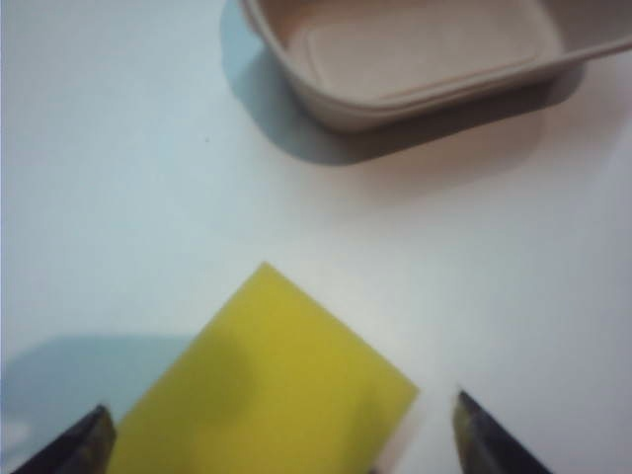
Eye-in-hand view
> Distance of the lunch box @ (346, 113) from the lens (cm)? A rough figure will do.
roughly 17 cm
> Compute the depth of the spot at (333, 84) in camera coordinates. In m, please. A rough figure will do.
roughly 0.22 m
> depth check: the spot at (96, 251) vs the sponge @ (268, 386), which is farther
the spot at (96, 251)
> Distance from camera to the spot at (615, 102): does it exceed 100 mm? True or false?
true
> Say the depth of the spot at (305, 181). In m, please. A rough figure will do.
roughly 0.20 m
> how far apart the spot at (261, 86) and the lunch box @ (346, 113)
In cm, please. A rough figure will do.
roughly 6 cm
